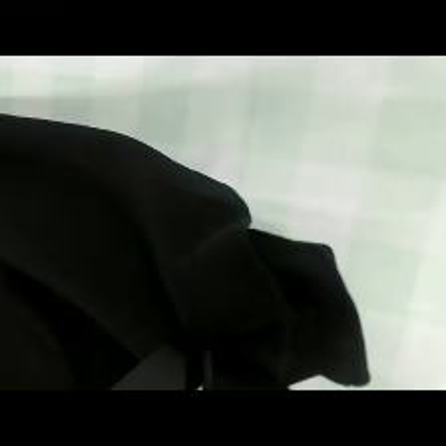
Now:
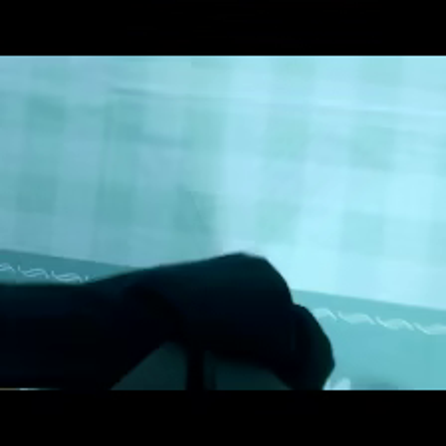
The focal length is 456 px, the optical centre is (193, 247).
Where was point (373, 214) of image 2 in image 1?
out of view
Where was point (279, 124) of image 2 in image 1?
out of view
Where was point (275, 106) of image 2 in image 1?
out of view
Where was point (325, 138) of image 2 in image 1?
out of view
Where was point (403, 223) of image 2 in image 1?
out of view
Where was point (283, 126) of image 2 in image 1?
out of view
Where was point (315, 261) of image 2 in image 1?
out of view
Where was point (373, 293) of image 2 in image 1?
out of view
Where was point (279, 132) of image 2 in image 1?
out of view
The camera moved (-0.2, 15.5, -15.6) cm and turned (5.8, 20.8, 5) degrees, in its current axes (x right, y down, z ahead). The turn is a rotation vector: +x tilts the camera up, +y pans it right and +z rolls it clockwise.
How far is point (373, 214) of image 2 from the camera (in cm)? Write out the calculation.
Match in image 1: out of view, so can't triangulate
Depth by eye ≈ 43.2 cm
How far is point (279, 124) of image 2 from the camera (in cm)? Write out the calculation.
Match in image 1: out of view, so can't triangulate
Depth by eye ≈ 43.5 cm
